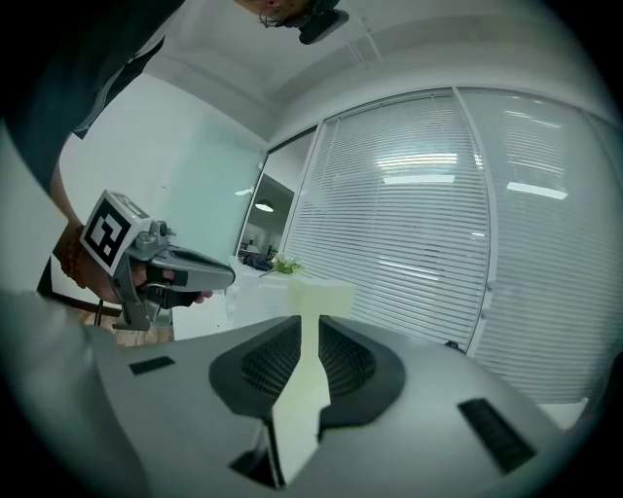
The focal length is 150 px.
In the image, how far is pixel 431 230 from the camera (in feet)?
1.632

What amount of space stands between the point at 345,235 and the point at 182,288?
0.706m

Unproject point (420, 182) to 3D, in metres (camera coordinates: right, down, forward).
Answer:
(0.500, -0.298, 0.562)

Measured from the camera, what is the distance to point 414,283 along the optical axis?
497mm

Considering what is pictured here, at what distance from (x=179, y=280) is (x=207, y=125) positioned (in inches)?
79.45

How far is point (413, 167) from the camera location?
59.4cm

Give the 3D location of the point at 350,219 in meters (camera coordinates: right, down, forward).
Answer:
(0.204, -0.144, 0.757)

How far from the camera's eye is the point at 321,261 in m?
0.801

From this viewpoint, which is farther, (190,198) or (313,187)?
(190,198)

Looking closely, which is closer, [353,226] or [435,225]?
[435,225]

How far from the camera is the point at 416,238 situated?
0.532 m

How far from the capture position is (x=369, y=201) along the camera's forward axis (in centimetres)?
71.4

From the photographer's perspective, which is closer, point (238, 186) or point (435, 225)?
point (435, 225)

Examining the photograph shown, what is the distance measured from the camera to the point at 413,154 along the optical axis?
1.977 feet

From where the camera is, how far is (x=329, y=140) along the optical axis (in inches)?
41.24

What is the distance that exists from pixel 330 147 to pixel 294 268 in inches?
38.05

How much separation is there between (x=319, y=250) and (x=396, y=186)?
52.7 cm

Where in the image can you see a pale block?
(313, 294)
